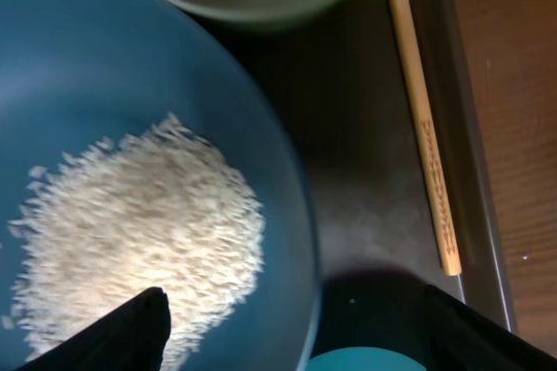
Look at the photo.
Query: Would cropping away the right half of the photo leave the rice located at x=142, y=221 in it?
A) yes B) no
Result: A
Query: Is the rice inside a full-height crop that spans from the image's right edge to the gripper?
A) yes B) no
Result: B
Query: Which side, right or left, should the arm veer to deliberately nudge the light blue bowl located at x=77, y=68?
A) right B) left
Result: B
